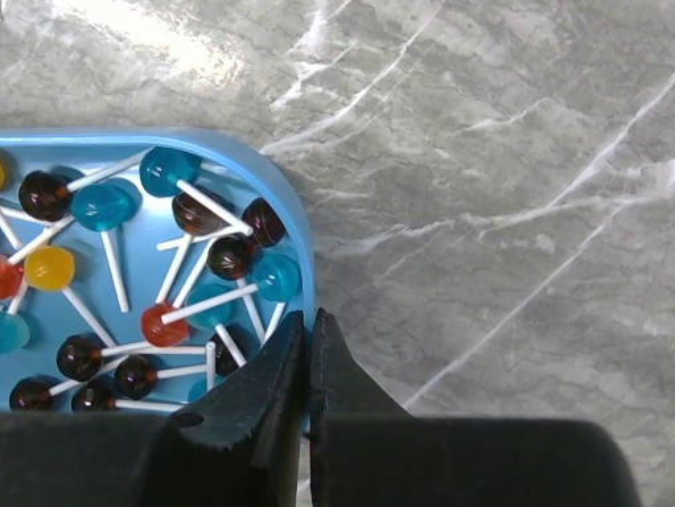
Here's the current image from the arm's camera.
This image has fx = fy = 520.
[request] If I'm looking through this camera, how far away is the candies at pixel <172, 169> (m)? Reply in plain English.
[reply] The camera is 0.155 m from the candies at pixel <172, 169>.
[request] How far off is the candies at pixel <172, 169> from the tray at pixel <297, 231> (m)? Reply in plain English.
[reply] approx 0.045 m
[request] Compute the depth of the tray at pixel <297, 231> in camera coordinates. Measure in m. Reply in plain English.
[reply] I'd say 0.141 m.
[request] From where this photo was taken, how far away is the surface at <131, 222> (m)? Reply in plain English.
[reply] About 0.169 m from the camera.
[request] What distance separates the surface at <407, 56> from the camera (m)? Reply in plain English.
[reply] About 0.174 m.
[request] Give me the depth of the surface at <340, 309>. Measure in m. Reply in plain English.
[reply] About 0.191 m from the camera.
